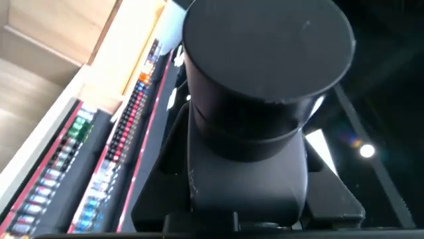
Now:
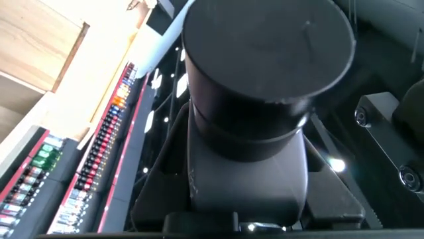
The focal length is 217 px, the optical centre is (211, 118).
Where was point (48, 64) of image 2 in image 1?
[85, 37]
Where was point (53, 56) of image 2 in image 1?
[89, 29]
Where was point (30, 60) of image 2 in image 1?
[69, 33]
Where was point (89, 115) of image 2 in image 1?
[120, 88]
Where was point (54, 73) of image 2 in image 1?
[90, 46]
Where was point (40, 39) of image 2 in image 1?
[78, 11]
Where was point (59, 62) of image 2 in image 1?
[95, 35]
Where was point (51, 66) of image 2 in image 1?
[88, 39]
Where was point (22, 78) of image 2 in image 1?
[62, 51]
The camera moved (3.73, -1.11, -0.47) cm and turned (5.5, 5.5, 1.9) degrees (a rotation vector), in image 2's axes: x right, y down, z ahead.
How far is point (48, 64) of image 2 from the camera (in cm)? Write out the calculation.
Same point in image 1: (85, 37)
Lens distortion: small
With the camera's turn undone = (85, 37) rotated by (-5.5, -5.5, -1.9) degrees = (57, 60)
Parallax in x = 57 - 48 = 9 px, too small to triangulate
Depth ≈ 69.7 cm
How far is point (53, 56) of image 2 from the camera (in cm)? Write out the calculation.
Same point in image 1: (89, 29)
Lens distortion: small
With the camera's turn undone = (89, 29) rotated by (-5.5, -5.5, -1.9) degrees = (62, 52)
Parallax in x = 62 - 53 = 9 px, too small to triangulate
Depth ≈ 68.4 cm
